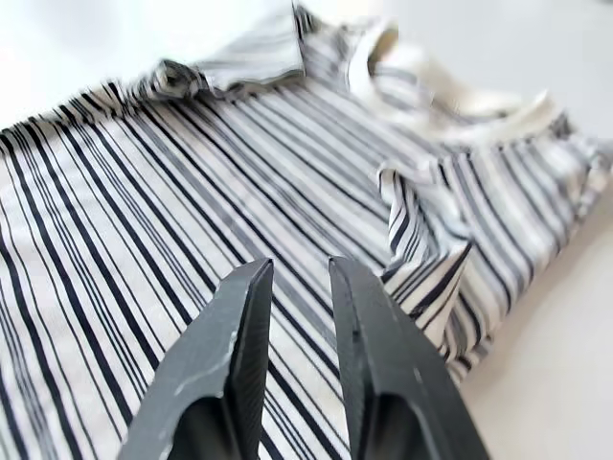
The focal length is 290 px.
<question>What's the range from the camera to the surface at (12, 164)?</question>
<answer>~21.1 centimeters</answer>
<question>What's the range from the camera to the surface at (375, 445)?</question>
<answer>~5.6 centimeters</answer>
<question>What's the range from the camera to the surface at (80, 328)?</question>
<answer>~15.1 centimeters</answer>
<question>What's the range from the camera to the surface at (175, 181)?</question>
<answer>~20.5 centimeters</answer>
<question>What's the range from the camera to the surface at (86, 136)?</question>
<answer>~22.8 centimeters</answer>
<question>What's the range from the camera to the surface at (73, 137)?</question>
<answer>~22.7 centimeters</answer>
